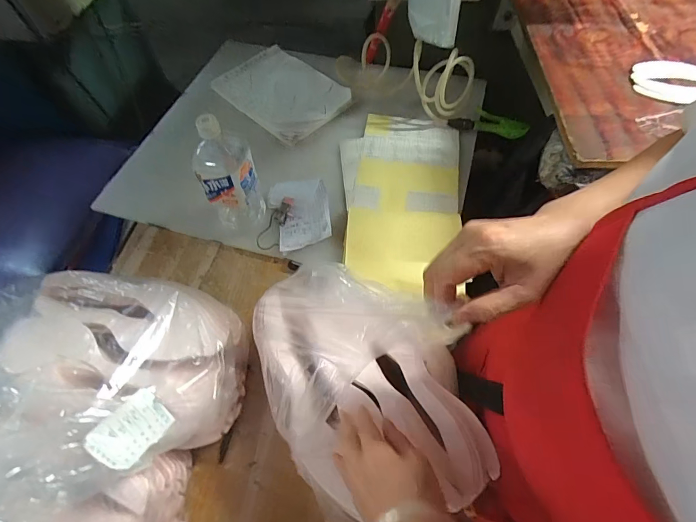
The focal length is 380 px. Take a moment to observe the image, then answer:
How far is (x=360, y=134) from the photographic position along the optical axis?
80.7cm

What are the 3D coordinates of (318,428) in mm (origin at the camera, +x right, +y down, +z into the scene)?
(-32, 182, 408)

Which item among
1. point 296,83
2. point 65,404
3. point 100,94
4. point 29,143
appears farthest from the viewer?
point 100,94

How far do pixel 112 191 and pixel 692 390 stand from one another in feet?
2.624

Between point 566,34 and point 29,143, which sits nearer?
point 566,34

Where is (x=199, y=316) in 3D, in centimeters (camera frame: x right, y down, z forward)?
(-19.2, 7.2, 48.4)

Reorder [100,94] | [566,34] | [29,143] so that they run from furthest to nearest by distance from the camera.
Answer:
[100,94] > [29,143] > [566,34]

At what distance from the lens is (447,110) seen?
0.763 meters

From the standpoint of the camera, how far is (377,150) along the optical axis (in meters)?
0.752

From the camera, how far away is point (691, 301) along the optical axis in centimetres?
18.4

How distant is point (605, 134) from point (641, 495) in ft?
1.604

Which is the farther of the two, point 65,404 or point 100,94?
point 100,94

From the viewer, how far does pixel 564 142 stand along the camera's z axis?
514 millimetres

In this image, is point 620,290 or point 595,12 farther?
point 595,12

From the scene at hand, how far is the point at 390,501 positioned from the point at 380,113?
0.738 meters

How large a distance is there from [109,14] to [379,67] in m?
0.924

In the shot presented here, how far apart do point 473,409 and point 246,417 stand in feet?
1.030

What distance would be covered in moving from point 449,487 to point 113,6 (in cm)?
154.5

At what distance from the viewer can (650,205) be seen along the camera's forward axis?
218 millimetres

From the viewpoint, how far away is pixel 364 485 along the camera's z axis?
322 millimetres

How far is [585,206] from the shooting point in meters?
0.295

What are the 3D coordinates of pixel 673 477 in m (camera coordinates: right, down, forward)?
(0.145, 0.096, 0.167)

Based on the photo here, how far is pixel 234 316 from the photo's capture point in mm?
539
